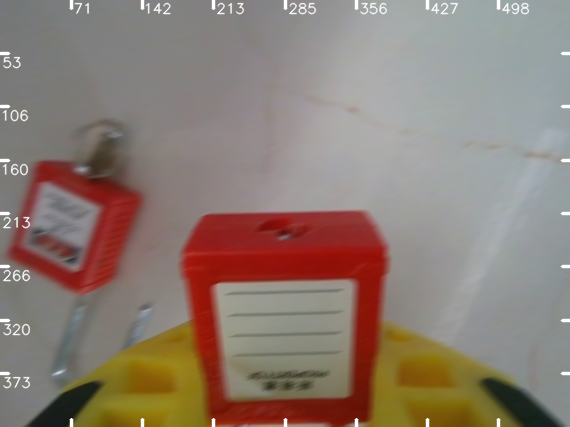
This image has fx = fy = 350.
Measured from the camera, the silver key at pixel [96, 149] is 14.0 centimetres away.
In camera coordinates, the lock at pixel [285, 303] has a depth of 6.4 centimetres.
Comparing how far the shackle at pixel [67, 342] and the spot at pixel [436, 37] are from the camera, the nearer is the spot at pixel [436, 37].
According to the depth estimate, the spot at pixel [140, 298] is 16.2 centimetres from the camera.
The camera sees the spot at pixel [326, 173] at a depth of 14.7 centimetres.
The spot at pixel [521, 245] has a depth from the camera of 14.0 centimetres.
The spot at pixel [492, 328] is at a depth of 14.5 centimetres.
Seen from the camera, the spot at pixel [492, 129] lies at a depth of 13.8 centimetres.
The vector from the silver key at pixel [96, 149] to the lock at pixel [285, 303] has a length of 11.5 centimetres.
